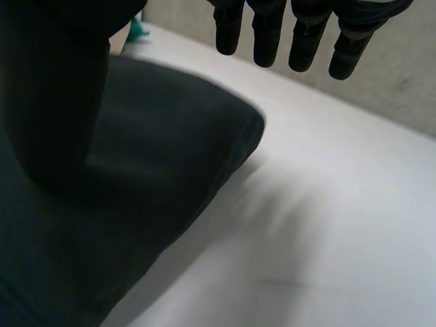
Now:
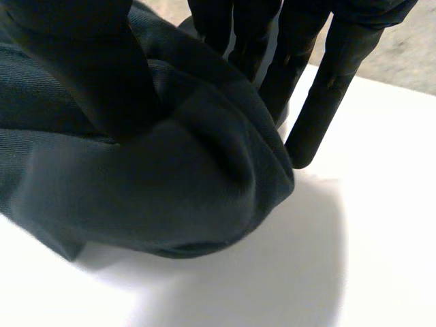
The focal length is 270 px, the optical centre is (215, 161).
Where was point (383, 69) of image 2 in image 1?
[384, 104]
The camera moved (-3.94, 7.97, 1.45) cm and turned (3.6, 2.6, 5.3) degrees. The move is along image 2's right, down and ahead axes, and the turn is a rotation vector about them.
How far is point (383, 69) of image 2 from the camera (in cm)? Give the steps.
Match in image 1: (384, 104)
Lens distortion: small
Without the rotation = (384, 104) rotated by (-3.6, -2.6, -5.3) degrees = (361, 109)
Shift in y = 109 − 69 = 40 px
Pixels from centre = 109 − 161 = -52 px
Depth = (focal length × move down − pixels from centre × move ahead) / shift = (270 × 7.97 − (-52) × 1.45) / 40 = (2151.9 − (-75.4)) / 40 = 2227.3 / 40 = 55.7 cm
